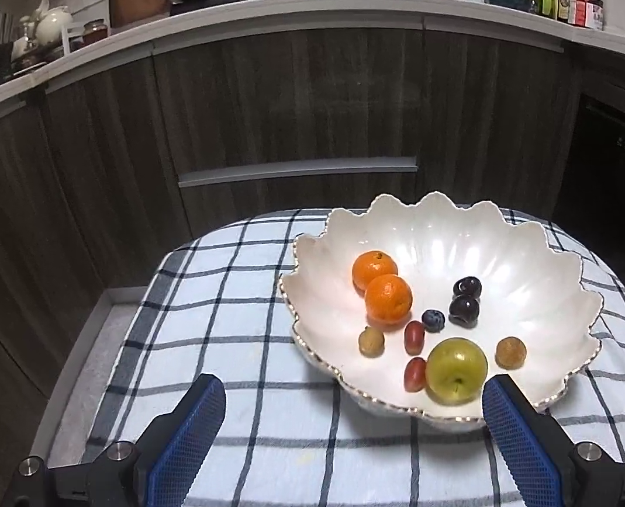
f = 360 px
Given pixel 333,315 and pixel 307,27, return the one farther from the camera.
Pixel 307,27.
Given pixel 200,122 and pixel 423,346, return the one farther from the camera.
Pixel 200,122.
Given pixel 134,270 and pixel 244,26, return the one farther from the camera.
Pixel 134,270.
